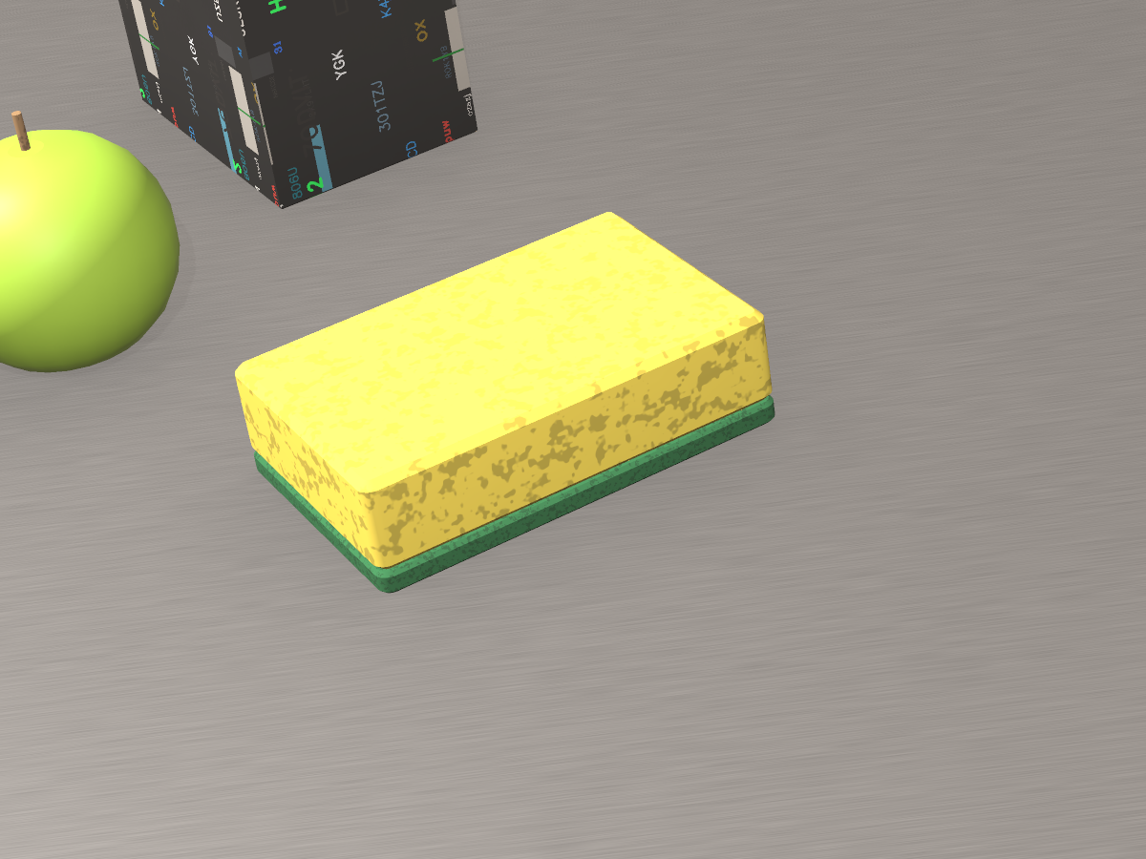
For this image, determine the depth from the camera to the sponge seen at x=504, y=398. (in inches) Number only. 26.0
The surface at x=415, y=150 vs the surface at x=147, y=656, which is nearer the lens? surface at x=147, y=656
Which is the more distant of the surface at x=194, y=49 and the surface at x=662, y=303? surface at x=194, y=49
